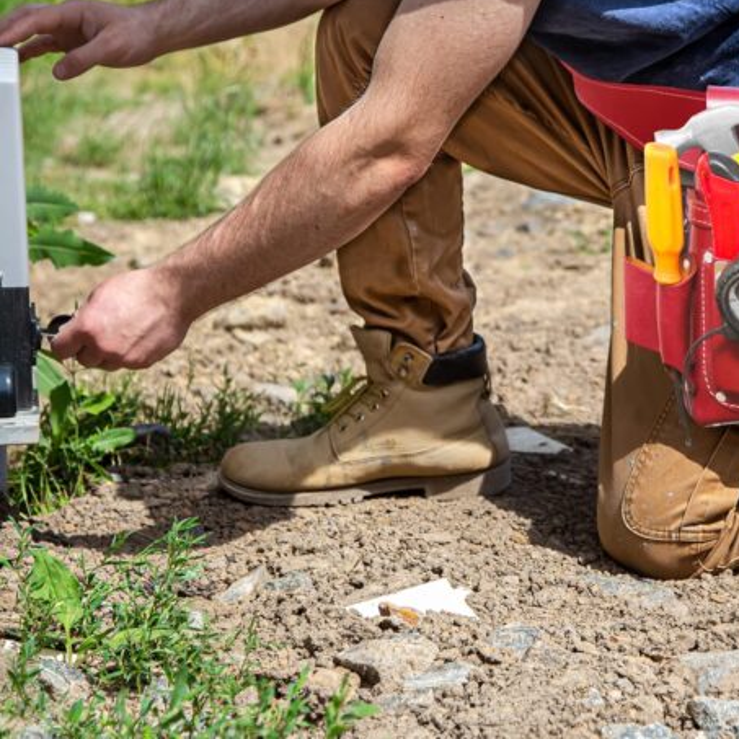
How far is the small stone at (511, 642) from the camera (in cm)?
246.5
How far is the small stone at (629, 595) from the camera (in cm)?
267.0
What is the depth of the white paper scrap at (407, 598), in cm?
260.5
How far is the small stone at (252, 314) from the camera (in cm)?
411.7
